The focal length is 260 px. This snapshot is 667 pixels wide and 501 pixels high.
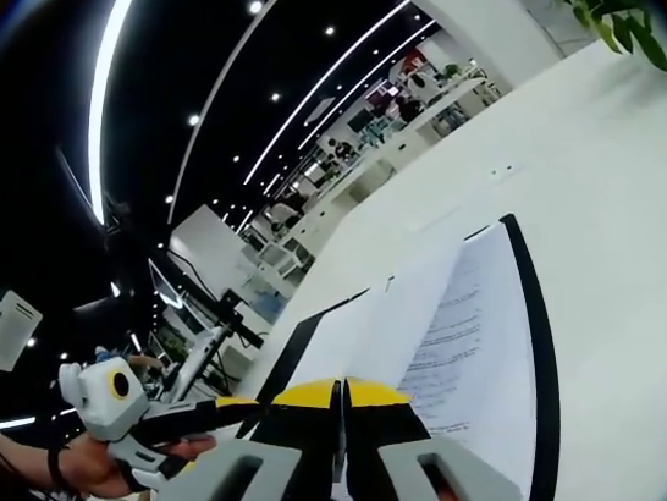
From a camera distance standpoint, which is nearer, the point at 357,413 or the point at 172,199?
the point at 357,413

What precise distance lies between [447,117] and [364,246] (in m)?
4.267

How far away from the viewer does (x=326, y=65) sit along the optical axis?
414.1cm

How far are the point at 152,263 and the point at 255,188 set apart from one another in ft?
17.884

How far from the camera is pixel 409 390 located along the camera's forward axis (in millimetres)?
190

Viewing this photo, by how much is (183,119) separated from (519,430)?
12.887 ft

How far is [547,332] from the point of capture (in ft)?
0.430

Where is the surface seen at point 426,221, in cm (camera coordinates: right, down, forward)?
(17.1, -5.4, 45.1)

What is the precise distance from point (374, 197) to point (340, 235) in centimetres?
21.9

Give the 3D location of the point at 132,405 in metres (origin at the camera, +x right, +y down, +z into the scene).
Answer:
(-0.190, 0.140, 0.153)

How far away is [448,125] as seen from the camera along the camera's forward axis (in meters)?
3.783

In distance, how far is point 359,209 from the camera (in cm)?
105.4

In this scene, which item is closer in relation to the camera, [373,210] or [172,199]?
[373,210]

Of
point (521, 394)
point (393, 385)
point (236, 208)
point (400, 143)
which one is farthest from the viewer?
point (236, 208)

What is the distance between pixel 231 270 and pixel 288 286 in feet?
4.851

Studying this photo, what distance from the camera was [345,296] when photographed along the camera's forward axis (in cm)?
49.2

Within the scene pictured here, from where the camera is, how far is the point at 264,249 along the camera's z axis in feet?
11.494

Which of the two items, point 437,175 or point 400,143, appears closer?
point 437,175

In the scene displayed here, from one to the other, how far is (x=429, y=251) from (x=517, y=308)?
206 mm

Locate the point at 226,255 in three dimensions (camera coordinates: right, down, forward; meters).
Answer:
(-2.013, 0.082, 4.586)

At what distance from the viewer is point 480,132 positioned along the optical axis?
1.897 ft

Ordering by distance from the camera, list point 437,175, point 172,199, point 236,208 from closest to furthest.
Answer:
point 437,175, point 172,199, point 236,208

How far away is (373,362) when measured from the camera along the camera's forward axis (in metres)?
0.262
